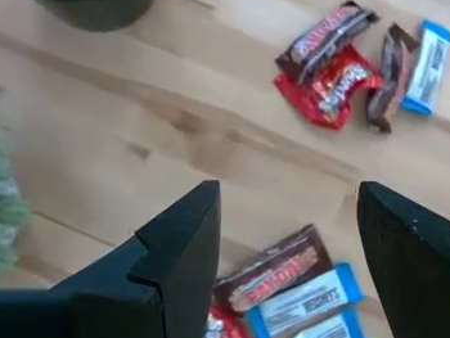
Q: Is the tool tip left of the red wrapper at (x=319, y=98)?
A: Yes.
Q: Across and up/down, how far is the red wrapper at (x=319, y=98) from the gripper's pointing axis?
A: The alignment correction needed for the red wrapper at (x=319, y=98) in the tool frame is 4.0cm right and 4.5cm down.
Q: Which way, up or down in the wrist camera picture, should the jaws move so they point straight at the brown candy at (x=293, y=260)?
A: To line up on the brown candy at (x=293, y=260), the camera view shows the gripper should go down.
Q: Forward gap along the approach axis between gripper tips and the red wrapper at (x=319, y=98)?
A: For the fingertips to be even with the red wrapper at (x=319, y=98), the arm must advance 26.1cm.
